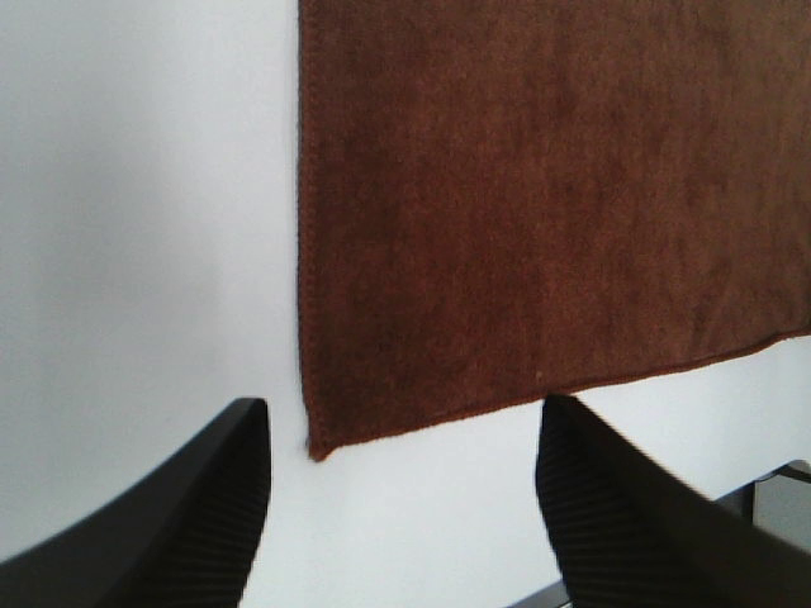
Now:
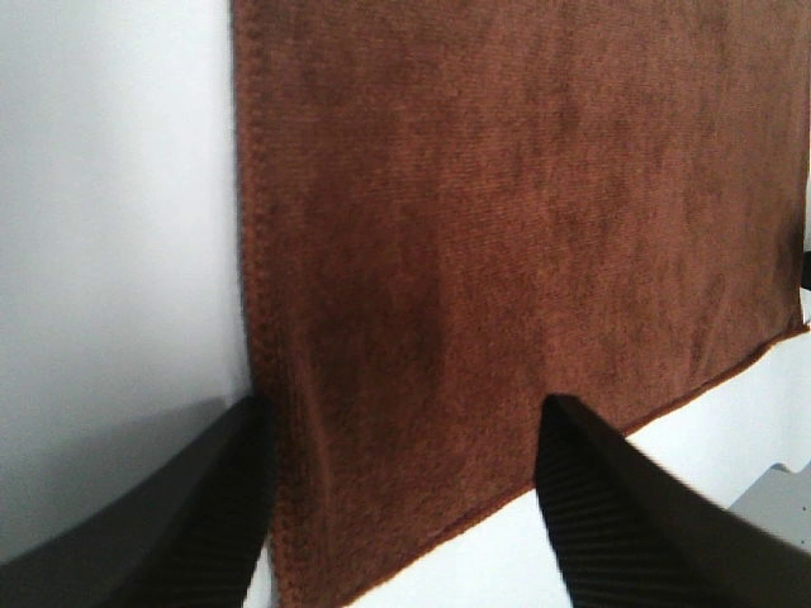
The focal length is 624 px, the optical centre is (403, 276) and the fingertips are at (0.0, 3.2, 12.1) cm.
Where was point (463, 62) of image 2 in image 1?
[471, 53]
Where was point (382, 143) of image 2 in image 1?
[404, 107]
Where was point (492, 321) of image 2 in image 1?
[493, 257]
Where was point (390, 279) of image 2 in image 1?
[409, 209]
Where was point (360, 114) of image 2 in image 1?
[388, 84]
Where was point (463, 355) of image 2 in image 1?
[468, 279]
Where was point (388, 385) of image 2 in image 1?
[405, 290]
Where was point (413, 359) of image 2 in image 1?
[426, 274]
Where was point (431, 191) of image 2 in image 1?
[443, 148]
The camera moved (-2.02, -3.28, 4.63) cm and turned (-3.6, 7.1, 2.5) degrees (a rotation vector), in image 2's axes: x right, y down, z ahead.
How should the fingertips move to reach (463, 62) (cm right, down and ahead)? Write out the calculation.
In image 1: (471, 53)
Lens distortion: small
Without the rotation = (471, 53) rotated by (3.6, -7.1, -2.5) degrees = (383, 8)
Parallax in x = 383 - 463 = -80 px
Pixels from centre = 383 - 403 = -20 px
Depth = (focal length · move right - pixels from centre · move ahead) / parallax = (624 · (-2.02) - (-20) · 4.63) / (-80) = (-1260.48 - (-92.6)) / (-80) = -1167.88 / (-80) = 14.6 cm
Right of the camera = (x - centre x) · depth / focal length = (463 - 403) · 14.6 / 624 = 1.4 cm
Down from the camera = (y - centre y) · depth / focal length = (62 - 276) · 14.6 / 624 = -5.0 cm
Offset = (right, down, depth) - fingertips = (1.4, -5.0, 14.6) - (0.0, 3.2, 12.1) = (1.4, -8.2, 2.5) cm
If I closed now, would that point be between the fingertips? no
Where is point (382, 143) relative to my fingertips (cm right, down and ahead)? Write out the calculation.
In image 1: (404, 107)
Lens distortion: small
Without the rotation = (404, 107) rotated by (3.6, -7.1, -2.5) degrees = (317, 64)
Parallax in y = 64 - 143 = -79 px
Pixels from centre = 64 - 276 = -212 px
Depth = (focal length · move down - pixels from centre · move ahead) / parallax = (624 · (-3.28) - (-212) · 4.63) / (-79) = (-2046.72 - (-981.56)) / (-79) = -1065.16 / (-79) = 13.5 cm
Right of the camera = (x - centre x) · depth / focal length = (382 - 403) · 13.5 / 624 = -0.5 cm
Down from the camera = (y - centre y) · depth / focal length = (143 - 276) · 13.5 / 624 = -2.9 cm
Offset = (right, down, depth) - fingertips = (-0.5, -2.9, 13.5) - (0.0, 3.2, 12.1) = (-0.5, -6.1, 1.4) cm
If I closed now, would that point be between the fingertips? no
